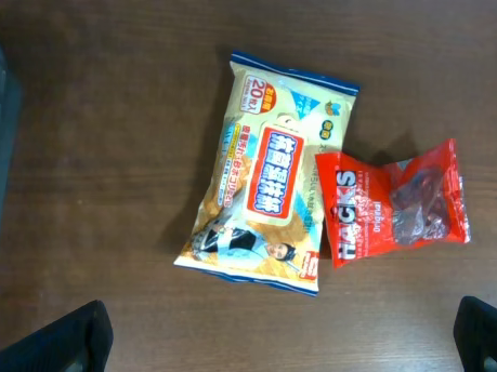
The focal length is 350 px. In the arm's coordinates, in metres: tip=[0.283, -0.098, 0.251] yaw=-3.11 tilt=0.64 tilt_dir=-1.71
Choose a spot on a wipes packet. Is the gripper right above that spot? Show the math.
Wipes packet: at (254, 242)
Where the gripper would land: (251, 275)
Gap right in the image ≈ 0.002 m
Gap up in the image ≈ 0.029 m
Image right, in the arm's axes = (cos(yaw), sin(yaw)) = (cos(-3.11), sin(-3.11)) = (-1.000, -0.032)
Image up, in the arm's axes = (-sin(yaw), cos(yaw)) = (0.032, -1.000)
Move = gap right × image right + gap up × image up = 0.002 × (-1.000, -0.032) + 0.029 × (0.032, -1.000) = (-0.001, -0.029) m
Target = tip + move = (0.283, -0.098) + (-0.001, -0.029) = (0.282, -0.127) m
Distance to move = √((-0.001)² + (-0.029)²) = 0.029 m
Lined up (within 0.02 m)? 0.029 ≥ 0.02, so no
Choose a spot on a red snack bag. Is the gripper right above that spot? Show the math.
Red snack bag: at (394, 206)
Where the gripper would land: (251, 275)
Gap right in the image ≈ 0.137 m
Gap up in the image ≈ 0.067 m
Image right, in the arm's axes = (cos(yaw), sin(yaw)) = (cos(-3.11), sin(-3.11)) = (-1.000, -0.032)
Image up, in the arm's axes = (-sin(yaw), cos(yaw)) = (0.032, -1.000)
Move = gap right × image right + gap up × image up = 0.137 × (-1.000, -0.032) + 0.067 × (0.032, -1.000) = (-0.135, -0.071) m
Target = tip + move = (0.283, -0.098) + (-0.135, -0.071) = (0.148, -0.169) m
Distance to move = √((-0.135)² + (-0.071)²) = 0.153 m
Lined up (within 0.02 m)? 0.153 ≥ 0.02, so no
